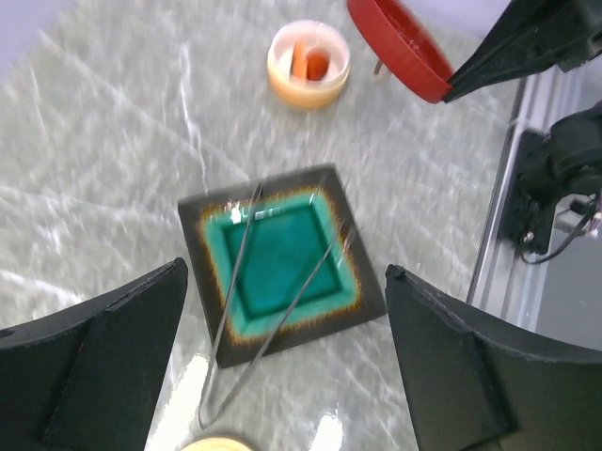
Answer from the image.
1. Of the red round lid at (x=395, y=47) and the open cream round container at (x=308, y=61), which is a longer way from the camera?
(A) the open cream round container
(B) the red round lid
(A) the open cream round container
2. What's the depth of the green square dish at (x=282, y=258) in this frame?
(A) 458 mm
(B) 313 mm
(A) 458 mm
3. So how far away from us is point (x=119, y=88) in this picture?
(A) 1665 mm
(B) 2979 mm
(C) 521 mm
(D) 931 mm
(C) 521 mm
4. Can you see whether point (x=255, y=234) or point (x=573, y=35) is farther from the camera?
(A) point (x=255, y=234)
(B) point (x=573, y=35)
(A) point (x=255, y=234)
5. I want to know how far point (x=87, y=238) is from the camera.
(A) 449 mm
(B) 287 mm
(A) 449 mm
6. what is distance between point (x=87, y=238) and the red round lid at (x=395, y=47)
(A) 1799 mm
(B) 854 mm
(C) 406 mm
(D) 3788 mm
(C) 406 mm
